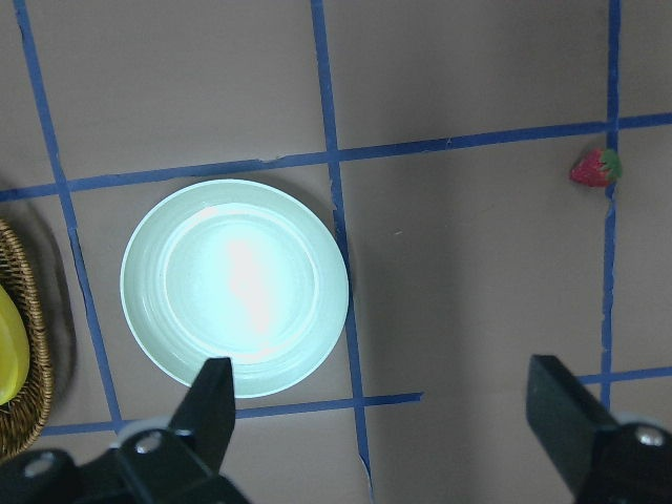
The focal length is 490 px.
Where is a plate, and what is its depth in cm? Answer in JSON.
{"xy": [234, 270], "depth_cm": 44.0}
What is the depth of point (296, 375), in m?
0.446
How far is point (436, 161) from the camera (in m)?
0.423
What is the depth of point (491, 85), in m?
0.408
